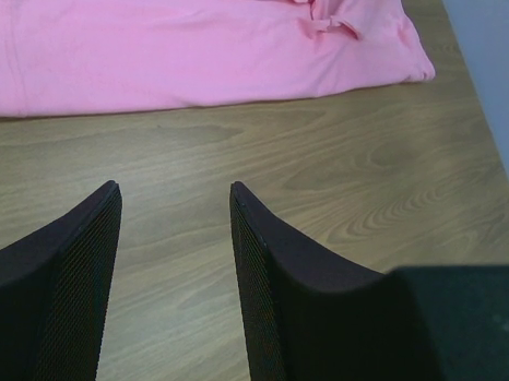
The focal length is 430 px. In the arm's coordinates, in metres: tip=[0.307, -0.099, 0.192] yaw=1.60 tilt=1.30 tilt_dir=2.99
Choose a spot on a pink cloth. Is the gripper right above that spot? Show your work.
Pink cloth: at (126, 0)
Where the gripper would land: (43, 240)
Offset right in the image: about 0.047 m
Offset up in the image: about 0.215 m
Image right, in the arm's axes = (cos(yaw), sin(yaw)) = (cos(1.60), sin(1.60)) = (-0.029, 1.000)
Image up, in the arm's axes = (-sin(yaw), cos(yaw)) = (-1.000, -0.029)
Move = offset right * image right + offset up * image up = 0.047 * (-0.029, 1.000) + 0.215 * (-1.000, -0.029) = (-0.216, 0.041) m
New position = tip + move = (0.307, -0.099) + (-0.216, 0.041) = (0.091, -0.058) m
Length of the move = sqrt((-0.216)^2 + 0.041^2) = 0.220 m
Lined up (within 0.02 m)? 0.220 >= 0.02, so no
